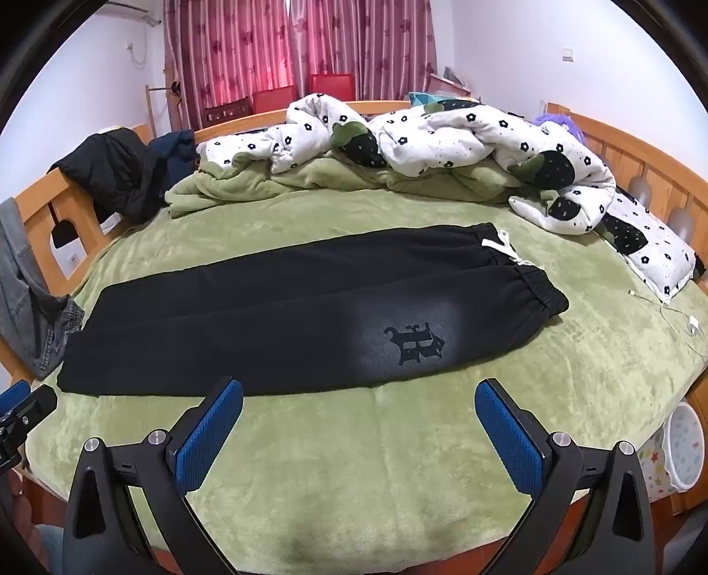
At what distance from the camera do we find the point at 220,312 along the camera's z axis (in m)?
0.369

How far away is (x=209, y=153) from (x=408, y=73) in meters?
2.023

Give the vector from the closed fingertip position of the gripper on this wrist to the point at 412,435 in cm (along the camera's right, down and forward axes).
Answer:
(5.7, 10.8, 13.8)

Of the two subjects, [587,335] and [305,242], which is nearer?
[587,335]

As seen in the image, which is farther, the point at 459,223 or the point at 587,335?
the point at 459,223

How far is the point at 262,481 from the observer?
0.746ft

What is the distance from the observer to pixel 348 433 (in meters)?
0.272

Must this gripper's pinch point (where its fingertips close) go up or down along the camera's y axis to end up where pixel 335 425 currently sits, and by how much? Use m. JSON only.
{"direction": "down", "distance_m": 0.100}

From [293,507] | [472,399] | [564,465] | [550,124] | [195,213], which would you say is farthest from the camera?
[195,213]

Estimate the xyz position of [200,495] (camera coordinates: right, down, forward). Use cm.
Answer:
(-17.4, 21.3, 20.6)

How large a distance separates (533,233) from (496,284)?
1.119 feet

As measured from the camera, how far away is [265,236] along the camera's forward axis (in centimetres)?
59.4

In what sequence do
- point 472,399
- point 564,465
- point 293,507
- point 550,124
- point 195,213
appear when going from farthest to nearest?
point 195,213 > point 550,124 > point 472,399 > point 293,507 > point 564,465

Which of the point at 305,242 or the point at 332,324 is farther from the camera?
the point at 305,242

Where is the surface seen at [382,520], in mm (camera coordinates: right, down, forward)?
(23, 211, 200)

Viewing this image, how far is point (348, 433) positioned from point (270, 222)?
1.818 feet

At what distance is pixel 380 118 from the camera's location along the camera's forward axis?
767 mm

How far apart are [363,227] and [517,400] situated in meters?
0.464

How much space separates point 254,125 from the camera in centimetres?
87.2

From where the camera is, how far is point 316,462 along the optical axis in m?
0.247

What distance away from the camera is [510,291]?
37.4cm

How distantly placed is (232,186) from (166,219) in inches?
12.09

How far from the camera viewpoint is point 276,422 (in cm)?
28.0

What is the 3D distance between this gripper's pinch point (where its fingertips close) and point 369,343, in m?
0.205

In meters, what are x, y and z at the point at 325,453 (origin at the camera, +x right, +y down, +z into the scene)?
(-0.035, 0.160, 0.255)

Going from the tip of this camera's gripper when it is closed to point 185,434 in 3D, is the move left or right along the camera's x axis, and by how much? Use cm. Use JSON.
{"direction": "left", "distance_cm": 5.5}

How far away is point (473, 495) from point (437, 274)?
0.308 m
